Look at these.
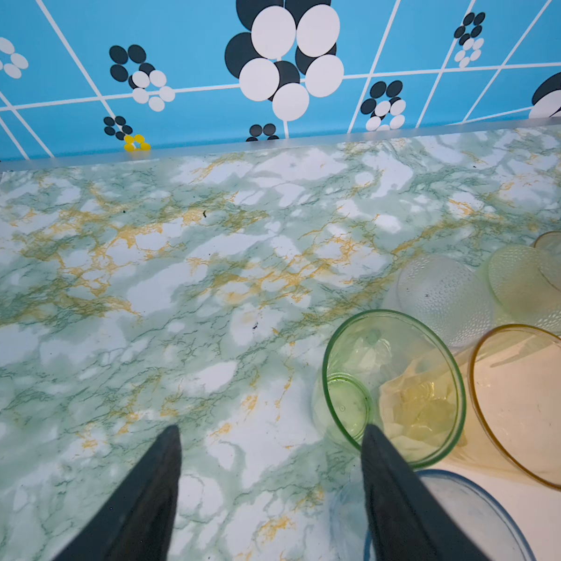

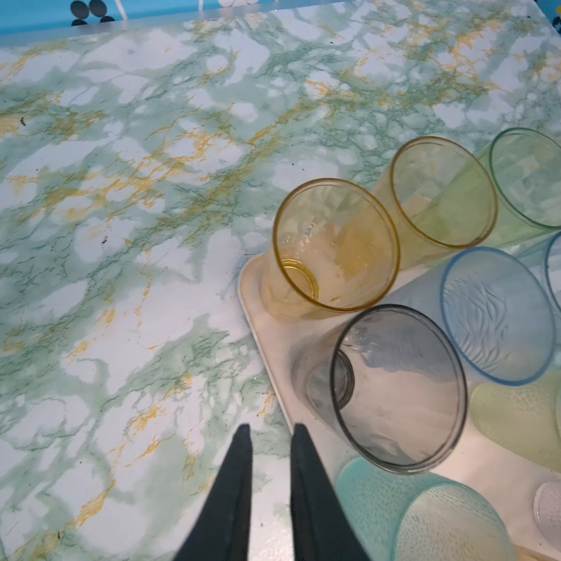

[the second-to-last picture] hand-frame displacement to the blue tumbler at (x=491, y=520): Right: 115 mm, then down: 93 mm, then forward: 25 mm.
